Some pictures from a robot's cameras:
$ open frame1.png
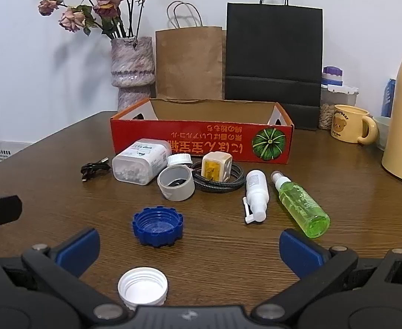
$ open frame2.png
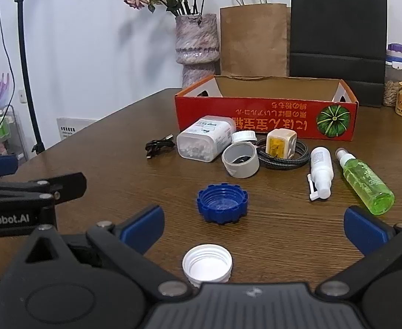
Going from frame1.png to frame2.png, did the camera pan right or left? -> left
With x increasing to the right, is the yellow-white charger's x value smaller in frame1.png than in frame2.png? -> yes
